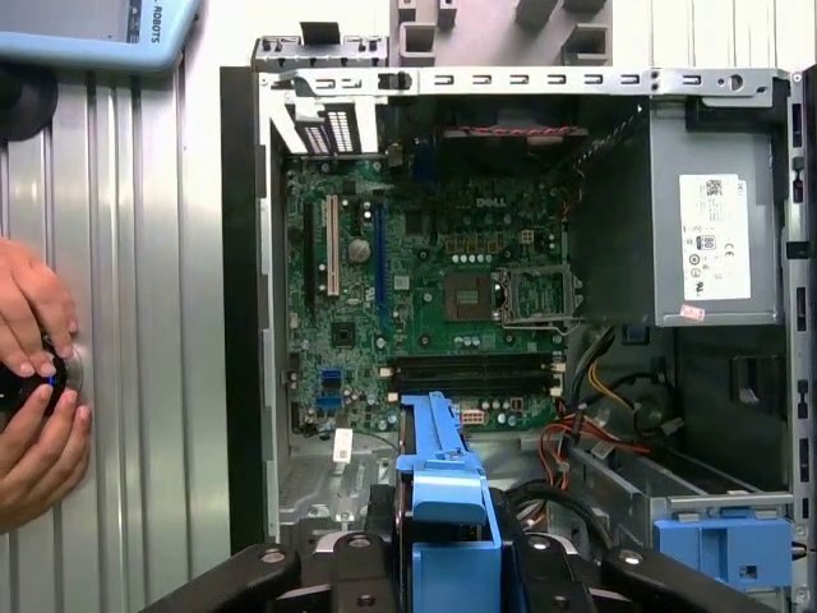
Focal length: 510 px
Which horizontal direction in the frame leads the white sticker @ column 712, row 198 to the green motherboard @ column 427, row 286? left
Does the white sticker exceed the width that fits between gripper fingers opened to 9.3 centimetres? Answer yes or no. no
